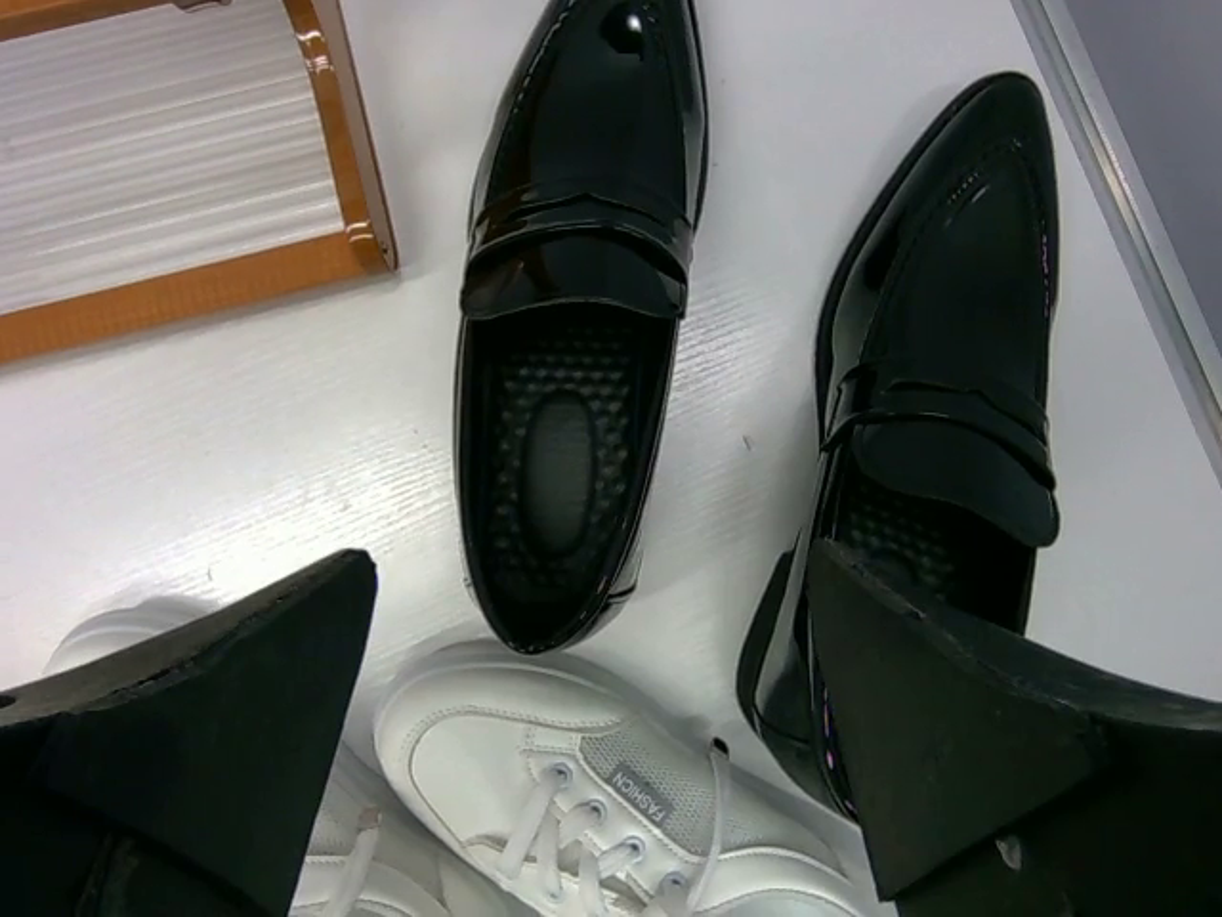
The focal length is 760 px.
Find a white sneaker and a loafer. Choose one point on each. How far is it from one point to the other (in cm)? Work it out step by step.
White sneaker: pixel (562, 791), depth ~ 29.4 cm
Loafer: pixel (587, 195), depth ~ 27.6 cm
Difference across the image ~ 22.6 cm
Depth difference = 29.4 - 27.6 = 1.8 cm
Straight-line distance = sqrt(difference across the image**2 + depth difference**2) = sqrt(22.6**2 + 1.8**2) = 22.7 cm
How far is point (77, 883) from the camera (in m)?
0.070
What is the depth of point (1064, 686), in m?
0.078
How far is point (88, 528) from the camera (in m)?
0.344
